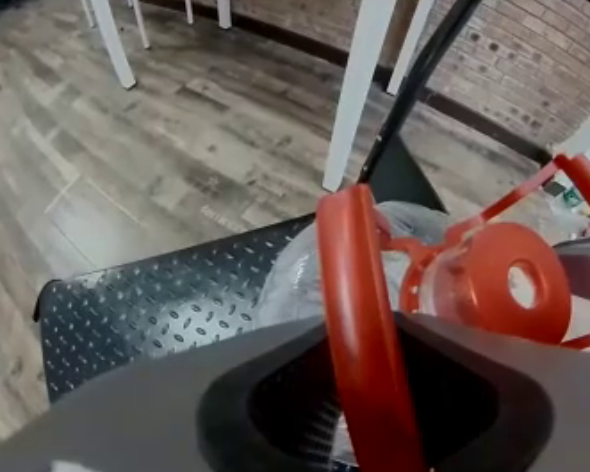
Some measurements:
Give the pixel coordinates of a red handle. (Use missing if it's out of view.)
(x=359, y=296)
